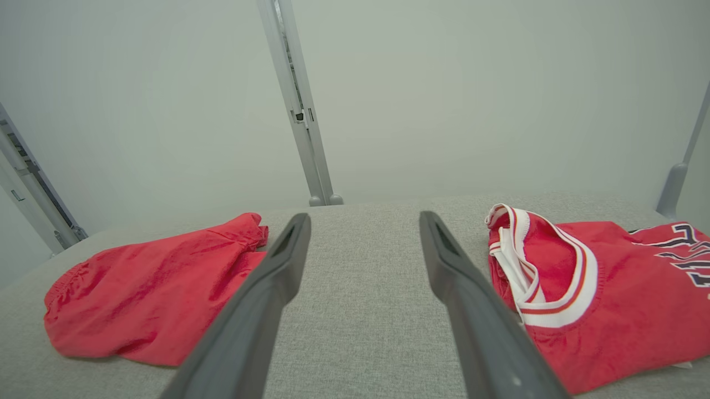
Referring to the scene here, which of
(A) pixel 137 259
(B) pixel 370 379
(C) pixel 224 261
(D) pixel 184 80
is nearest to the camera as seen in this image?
(B) pixel 370 379

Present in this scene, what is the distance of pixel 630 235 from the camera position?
0.894 ft

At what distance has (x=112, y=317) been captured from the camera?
27.5 centimetres

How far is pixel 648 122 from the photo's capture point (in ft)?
2.113

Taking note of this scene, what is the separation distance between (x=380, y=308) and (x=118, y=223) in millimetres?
1205

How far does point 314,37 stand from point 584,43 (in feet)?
2.044

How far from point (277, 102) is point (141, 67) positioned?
0.411 metres

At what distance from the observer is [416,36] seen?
0.636 meters

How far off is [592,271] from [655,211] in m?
0.247

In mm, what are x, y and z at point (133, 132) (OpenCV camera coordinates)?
(-705, -212, 852)

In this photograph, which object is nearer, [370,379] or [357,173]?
[370,379]

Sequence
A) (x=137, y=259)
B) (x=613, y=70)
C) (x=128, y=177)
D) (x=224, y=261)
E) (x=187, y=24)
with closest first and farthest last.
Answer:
(x=224, y=261) < (x=137, y=259) < (x=613, y=70) < (x=187, y=24) < (x=128, y=177)

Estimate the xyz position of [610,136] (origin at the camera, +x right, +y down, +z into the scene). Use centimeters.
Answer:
(64.8, -15.7, 67.1)

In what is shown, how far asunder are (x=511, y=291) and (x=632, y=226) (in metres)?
0.229

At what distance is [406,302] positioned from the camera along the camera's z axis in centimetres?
27.0

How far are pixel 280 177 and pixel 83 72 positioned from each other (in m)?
0.667

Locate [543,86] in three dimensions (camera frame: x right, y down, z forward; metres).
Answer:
(0.453, -0.268, 0.643)

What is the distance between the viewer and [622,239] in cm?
26.4

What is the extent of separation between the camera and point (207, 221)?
0.525 meters

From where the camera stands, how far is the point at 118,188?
37.77 inches

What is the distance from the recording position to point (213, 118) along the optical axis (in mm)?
799

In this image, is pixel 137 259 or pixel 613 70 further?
pixel 613 70

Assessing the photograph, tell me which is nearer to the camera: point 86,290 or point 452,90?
point 86,290
